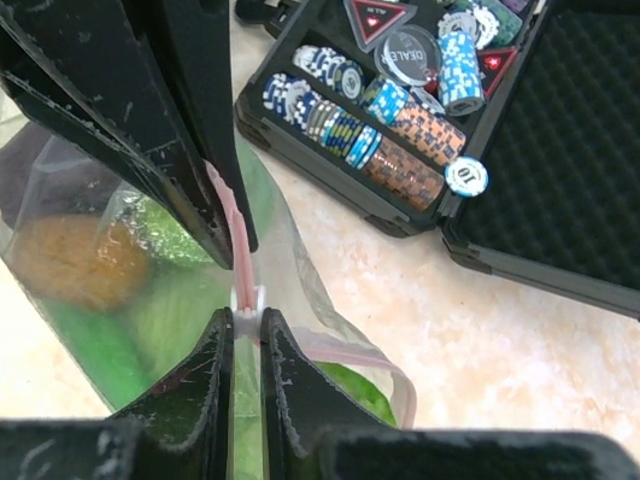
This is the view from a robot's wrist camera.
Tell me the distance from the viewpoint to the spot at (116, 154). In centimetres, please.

Estimated at 13.8 cm.

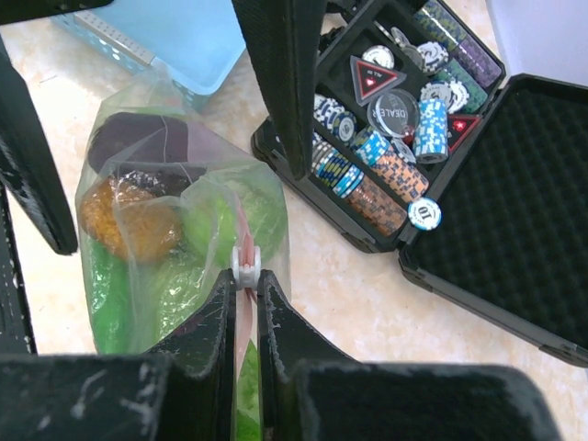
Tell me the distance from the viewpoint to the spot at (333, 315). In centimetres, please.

Estimated at 49.0 cm.

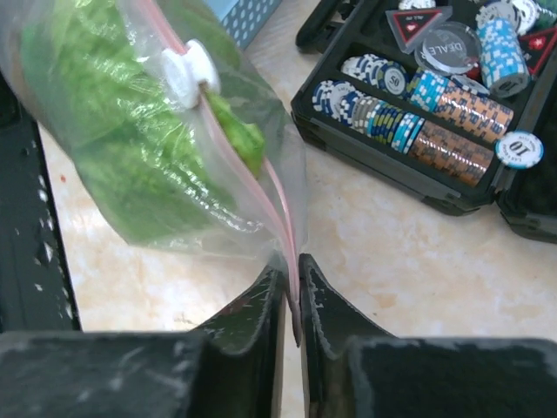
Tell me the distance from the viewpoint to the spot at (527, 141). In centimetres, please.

Estimated at 33.4 cm.

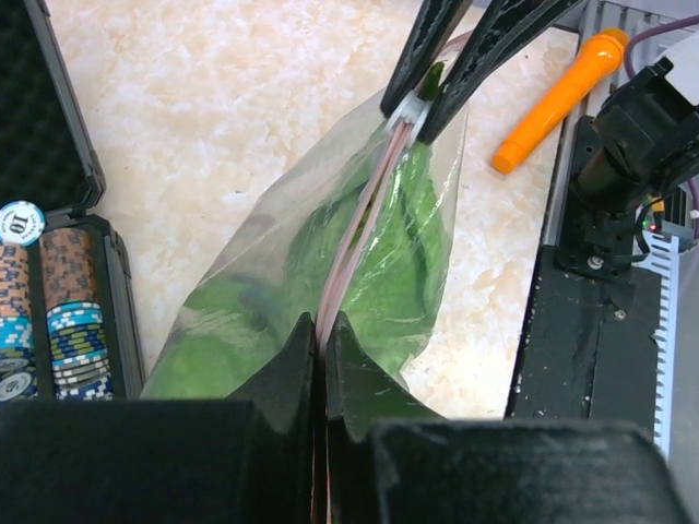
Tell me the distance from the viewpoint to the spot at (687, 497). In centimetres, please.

Estimated at 38.7 cm.

